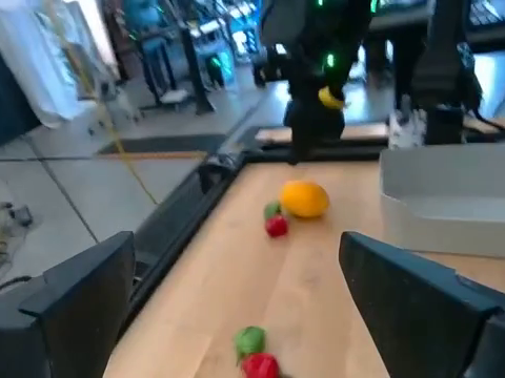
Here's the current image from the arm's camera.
**you're the gripper. is the red pepper seen at [258, 362] less than 40 cm from your fingertips? (Y/N)**
Y.

**you're the gripper. is the yellow fruit less than 22 cm from your fingertips? (Y/N)**
N.

